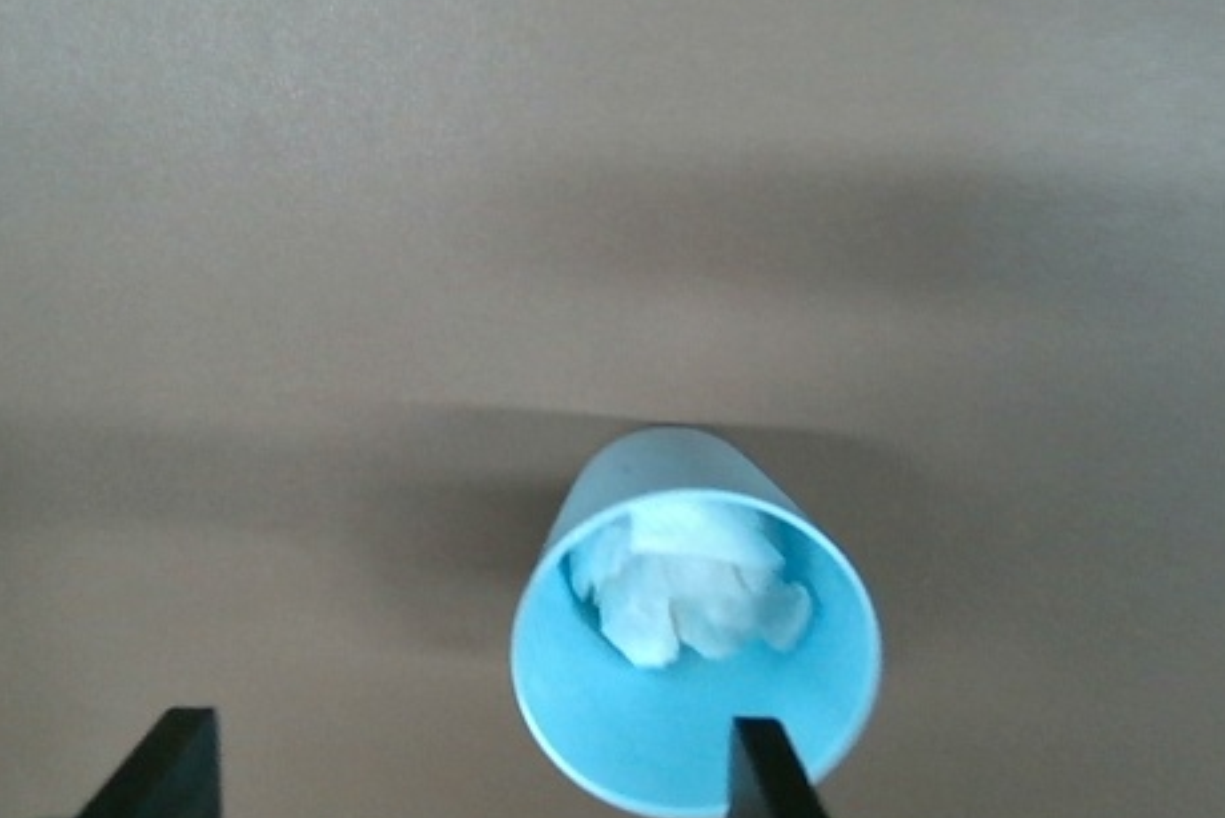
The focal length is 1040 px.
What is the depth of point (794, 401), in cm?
28.6
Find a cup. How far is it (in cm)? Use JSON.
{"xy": [640, 736], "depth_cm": 25.1}
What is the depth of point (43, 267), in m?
0.29
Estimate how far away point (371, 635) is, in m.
0.31
